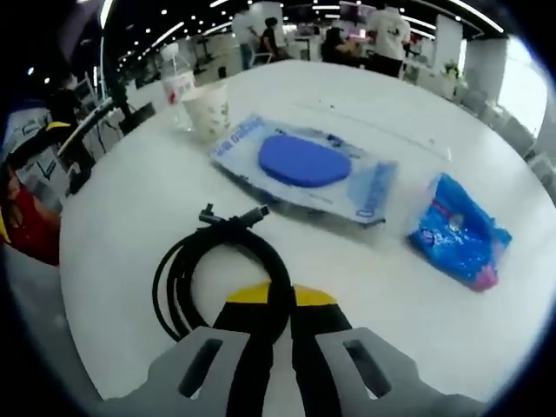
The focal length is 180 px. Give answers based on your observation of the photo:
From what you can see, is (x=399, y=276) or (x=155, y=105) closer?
(x=399, y=276)

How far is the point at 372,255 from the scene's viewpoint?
13.2 cm

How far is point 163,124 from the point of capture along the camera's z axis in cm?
35.4

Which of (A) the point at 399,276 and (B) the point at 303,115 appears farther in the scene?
(B) the point at 303,115

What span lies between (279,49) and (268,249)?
3.21 m

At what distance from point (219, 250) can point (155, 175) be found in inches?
7.04

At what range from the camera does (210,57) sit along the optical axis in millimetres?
3134

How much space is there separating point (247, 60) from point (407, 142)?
327.2 cm

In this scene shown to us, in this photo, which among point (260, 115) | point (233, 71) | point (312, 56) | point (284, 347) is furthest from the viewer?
point (233, 71)

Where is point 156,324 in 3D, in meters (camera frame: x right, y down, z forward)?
(-0.106, 0.102, 0.104)

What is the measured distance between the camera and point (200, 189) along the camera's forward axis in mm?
194

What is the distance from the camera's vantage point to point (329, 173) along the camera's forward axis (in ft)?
0.58

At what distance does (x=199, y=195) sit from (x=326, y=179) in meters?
0.14

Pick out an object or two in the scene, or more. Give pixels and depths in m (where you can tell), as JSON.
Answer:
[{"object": "disc packet", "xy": [304, 165], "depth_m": 0.184}, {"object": "cup", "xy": [206, 109], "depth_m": 0.210}, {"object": "blue bag", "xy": [460, 233]}, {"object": "cable", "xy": [221, 261]}]

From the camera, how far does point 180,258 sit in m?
0.13

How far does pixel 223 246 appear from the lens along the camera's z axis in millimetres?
149

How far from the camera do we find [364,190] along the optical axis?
158mm

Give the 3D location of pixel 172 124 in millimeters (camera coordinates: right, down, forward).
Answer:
(-252, -185, 341)
